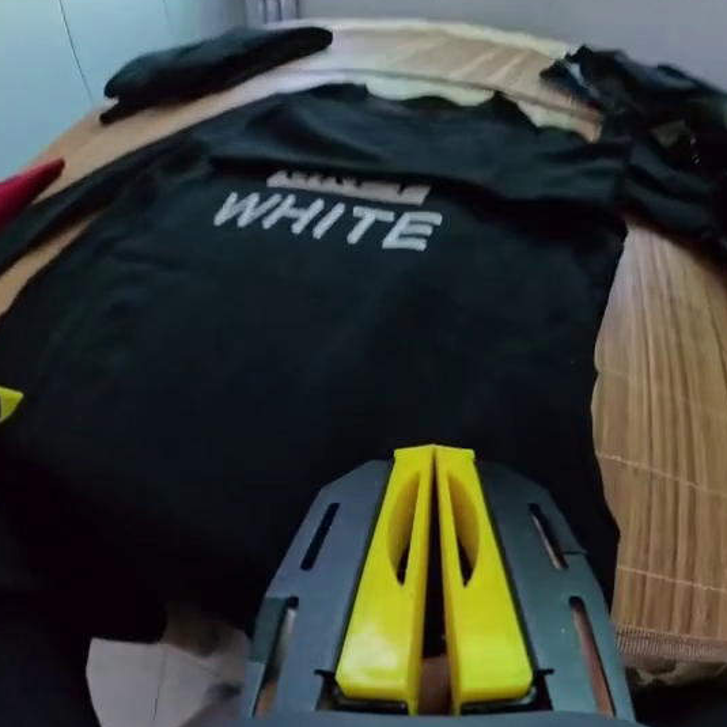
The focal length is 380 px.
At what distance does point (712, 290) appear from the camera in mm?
316

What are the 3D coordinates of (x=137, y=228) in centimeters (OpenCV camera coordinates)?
(-25.6, -16.3, 39.6)

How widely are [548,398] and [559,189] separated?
25.5cm

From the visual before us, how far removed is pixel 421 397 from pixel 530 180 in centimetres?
30.2

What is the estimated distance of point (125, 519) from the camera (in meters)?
0.219

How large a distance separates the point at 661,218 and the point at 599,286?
0.718 ft

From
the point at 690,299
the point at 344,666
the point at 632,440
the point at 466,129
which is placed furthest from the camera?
the point at 466,129

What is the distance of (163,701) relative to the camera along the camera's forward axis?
56.9 centimetres

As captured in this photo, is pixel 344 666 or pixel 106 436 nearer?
pixel 344 666

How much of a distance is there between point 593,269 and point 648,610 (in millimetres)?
276

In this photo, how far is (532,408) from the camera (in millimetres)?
225

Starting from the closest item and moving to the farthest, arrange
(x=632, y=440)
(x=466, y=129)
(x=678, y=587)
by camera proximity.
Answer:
1. (x=678, y=587)
2. (x=632, y=440)
3. (x=466, y=129)

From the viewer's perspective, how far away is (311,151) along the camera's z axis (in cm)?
44.8

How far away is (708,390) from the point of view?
9.37 inches

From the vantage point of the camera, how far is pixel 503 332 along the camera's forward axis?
10.44 inches

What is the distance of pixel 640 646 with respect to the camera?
0.135m

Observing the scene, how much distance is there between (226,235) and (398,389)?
25.0 cm

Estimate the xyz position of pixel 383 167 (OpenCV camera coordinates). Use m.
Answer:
(0.015, -0.218, 0.406)

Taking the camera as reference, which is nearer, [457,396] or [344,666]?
[344,666]

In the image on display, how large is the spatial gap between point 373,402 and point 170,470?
14.0 centimetres

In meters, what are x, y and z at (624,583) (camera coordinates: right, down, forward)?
(0.153, 0.124, 0.159)

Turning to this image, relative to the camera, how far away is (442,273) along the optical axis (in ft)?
1.002

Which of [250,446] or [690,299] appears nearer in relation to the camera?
[250,446]
